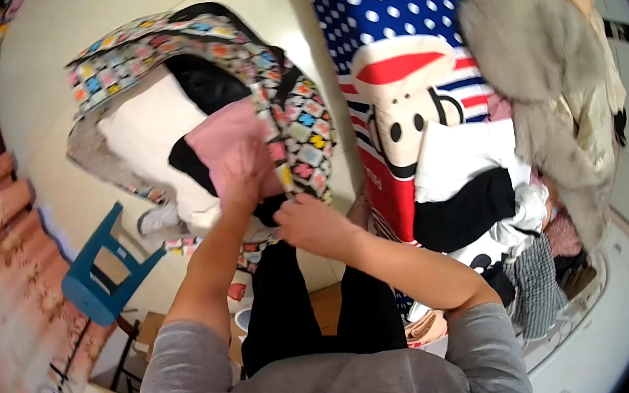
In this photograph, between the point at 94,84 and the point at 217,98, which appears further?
the point at 217,98

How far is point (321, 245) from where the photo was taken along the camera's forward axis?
0.319 meters

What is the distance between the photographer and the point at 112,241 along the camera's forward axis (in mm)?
784

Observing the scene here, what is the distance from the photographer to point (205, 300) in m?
0.256

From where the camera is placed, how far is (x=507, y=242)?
1.668 ft

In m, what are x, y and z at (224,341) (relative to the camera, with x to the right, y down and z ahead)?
(-0.100, 0.168, 0.231)

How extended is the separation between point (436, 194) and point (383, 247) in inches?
10.28

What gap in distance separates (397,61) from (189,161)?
48.8 centimetres

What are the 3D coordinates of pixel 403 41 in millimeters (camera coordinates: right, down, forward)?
(172, -285, 367)

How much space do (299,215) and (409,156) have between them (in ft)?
0.895

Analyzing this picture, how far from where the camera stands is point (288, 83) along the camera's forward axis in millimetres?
492

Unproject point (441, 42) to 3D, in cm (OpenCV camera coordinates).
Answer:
(26.8, -30.9, 37.7)

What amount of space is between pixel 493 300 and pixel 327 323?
84.4cm

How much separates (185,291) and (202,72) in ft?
1.610

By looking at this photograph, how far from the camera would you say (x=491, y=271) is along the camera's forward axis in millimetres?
603

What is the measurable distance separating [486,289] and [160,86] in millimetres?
689

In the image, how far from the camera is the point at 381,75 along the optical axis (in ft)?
1.298

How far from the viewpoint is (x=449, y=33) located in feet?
1.205

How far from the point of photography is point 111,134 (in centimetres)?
46.2
